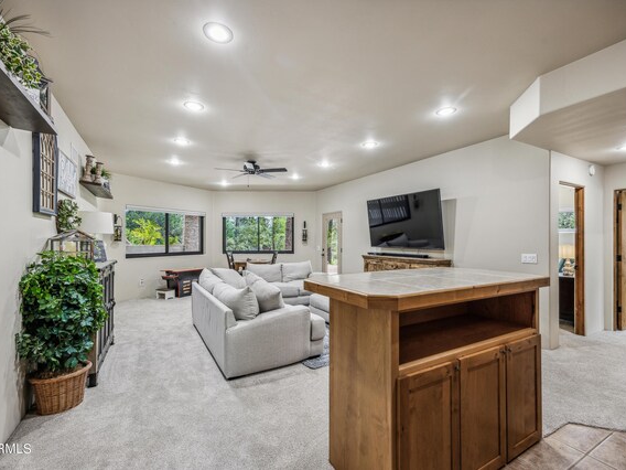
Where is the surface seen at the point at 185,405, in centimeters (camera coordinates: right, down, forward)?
(-103, 137, 237)

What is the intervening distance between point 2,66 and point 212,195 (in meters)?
6.95

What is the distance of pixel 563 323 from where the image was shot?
492cm

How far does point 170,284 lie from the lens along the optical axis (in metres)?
6.86

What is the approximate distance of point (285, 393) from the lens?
101 inches

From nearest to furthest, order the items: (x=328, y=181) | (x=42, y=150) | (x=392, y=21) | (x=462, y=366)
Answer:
(x=462, y=366), (x=392, y=21), (x=42, y=150), (x=328, y=181)

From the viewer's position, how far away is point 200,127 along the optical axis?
3.64 meters

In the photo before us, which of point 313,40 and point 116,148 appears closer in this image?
point 313,40

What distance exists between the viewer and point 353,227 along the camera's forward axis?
708 centimetres

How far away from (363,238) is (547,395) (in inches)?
174

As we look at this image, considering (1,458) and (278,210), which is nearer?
(1,458)

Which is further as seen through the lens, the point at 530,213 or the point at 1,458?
the point at 530,213

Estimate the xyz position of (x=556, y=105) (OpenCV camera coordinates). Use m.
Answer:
(2.02, -1.08, 2.52)

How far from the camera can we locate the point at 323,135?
3991 mm

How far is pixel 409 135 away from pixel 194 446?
400cm

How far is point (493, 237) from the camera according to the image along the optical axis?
4206 millimetres

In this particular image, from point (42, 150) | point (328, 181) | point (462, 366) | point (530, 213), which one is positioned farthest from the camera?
point (328, 181)

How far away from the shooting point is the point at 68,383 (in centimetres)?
224

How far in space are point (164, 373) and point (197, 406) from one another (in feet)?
2.58

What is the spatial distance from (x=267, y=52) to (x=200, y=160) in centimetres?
338

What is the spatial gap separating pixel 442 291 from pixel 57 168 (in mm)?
3489

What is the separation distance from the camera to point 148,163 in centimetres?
537

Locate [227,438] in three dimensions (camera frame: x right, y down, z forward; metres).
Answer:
(-0.58, 1.37, 1.99)
